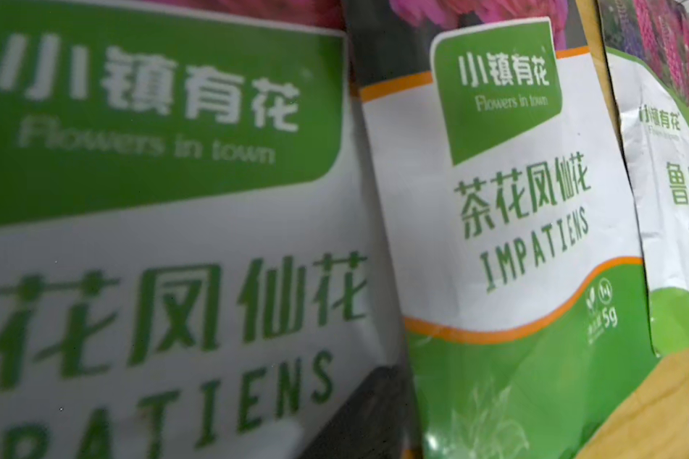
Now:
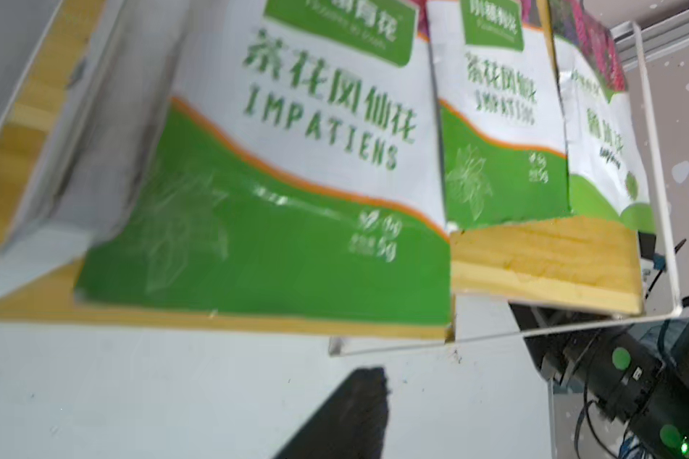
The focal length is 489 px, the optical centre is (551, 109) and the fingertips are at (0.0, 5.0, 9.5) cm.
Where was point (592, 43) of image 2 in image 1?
[662, 42]
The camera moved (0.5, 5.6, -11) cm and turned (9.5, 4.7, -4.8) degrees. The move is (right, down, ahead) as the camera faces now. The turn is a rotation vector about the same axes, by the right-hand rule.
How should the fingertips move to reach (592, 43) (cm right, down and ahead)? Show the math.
Same point in image 1: (662, 42)
Lens distortion: small
With the camera's turn undone = (662, 42) rotated by (-9.5, -4.7, 4.8) degrees = (622, 131)
Disparity in y = 131 - 43 = 88 px
Pixels from centre = 131 - 109 = 22 px
Depth = (focal length * move down - pixels from centre * move ahead) / disparity = (489 * 5.6 - 22 * (-11)) / 88 = (2738.4 - (-242)) / 88 = 2980.4 / 88 = 33.9 cm
Right of the camera: about 2.8 cm
Down from the camera: about -4.3 cm
Offset = (right, down, depth) - fingertips = (2.8, -4.3, 33.9) - (0.0, 5.0, 9.5) = (2.8, -9.3, 24.4) cm
If I closed now, would that point be between the fingertips? no
